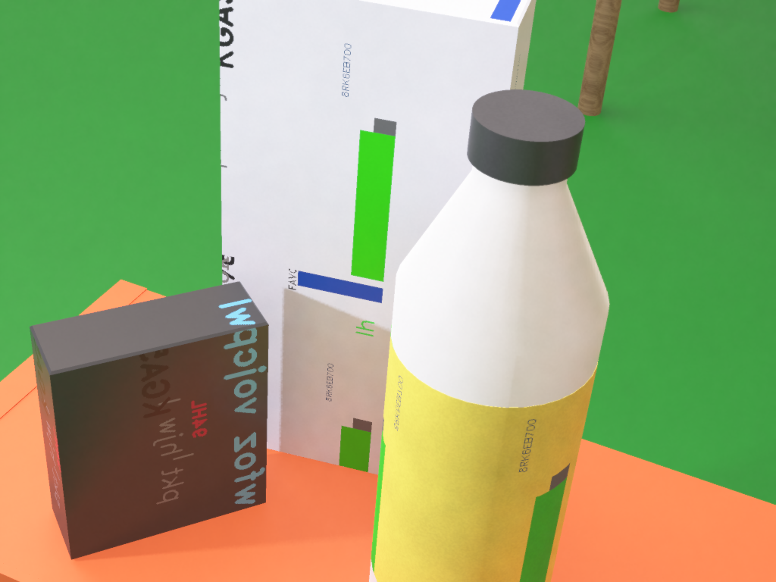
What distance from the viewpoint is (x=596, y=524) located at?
0.459 meters

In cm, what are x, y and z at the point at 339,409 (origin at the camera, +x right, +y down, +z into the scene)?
(-1.8, 4.5, 45.8)

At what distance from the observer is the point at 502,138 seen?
311 millimetres

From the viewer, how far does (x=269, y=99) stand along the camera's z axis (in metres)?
0.392

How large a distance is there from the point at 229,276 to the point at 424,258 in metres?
0.118

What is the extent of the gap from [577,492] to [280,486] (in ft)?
0.376

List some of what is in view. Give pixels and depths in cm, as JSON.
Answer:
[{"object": "box", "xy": [153, 414], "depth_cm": 40.6}]

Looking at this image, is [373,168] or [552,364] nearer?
[552,364]

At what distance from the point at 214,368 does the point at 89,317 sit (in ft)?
0.147

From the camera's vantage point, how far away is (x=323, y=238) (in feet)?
1.367

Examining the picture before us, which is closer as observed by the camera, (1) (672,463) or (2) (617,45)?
(1) (672,463)

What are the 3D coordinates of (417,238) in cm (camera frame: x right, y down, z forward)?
(1.0, -1.8, 40.7)

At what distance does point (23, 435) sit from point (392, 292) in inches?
6.47

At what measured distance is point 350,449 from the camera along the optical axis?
46.8 centimetres

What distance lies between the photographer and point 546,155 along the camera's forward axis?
0.312 metres

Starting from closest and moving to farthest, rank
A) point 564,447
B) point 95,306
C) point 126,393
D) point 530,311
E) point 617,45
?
point 530,311
point 564,447
point 126,393
point 95,306
point 617,45

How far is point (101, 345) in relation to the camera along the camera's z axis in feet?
1.281

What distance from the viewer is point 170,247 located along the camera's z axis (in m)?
1.152
